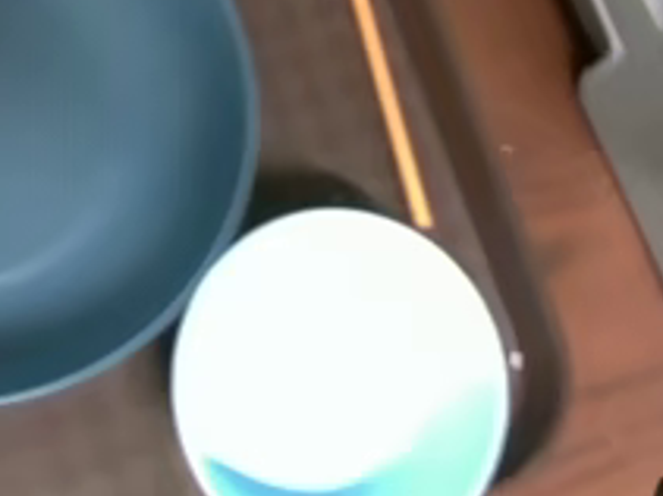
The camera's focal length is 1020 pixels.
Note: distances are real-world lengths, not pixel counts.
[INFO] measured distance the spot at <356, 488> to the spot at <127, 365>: 9cm.
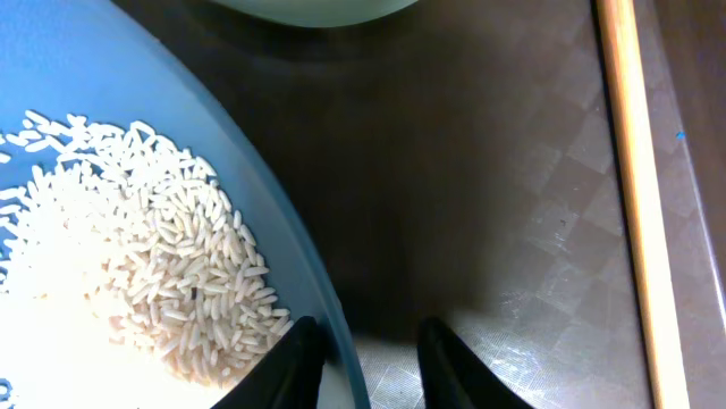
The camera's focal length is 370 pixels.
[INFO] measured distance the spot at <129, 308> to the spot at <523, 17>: 13cm.
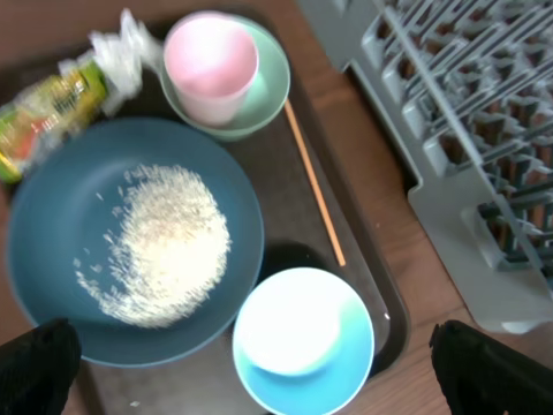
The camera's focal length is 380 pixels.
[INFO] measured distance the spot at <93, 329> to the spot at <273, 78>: 28cm.
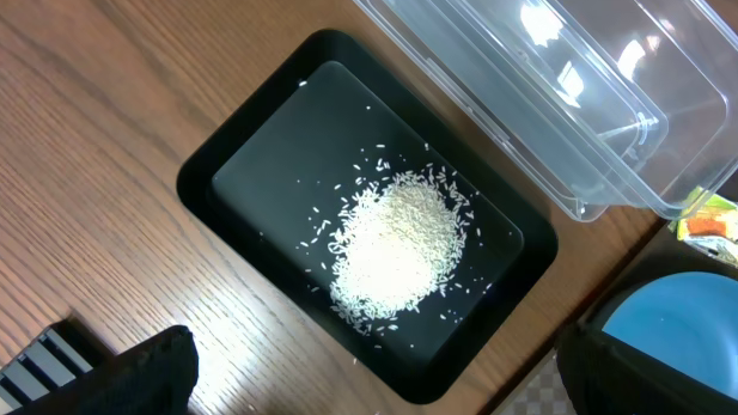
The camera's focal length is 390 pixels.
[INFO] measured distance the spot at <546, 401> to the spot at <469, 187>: 21cm.
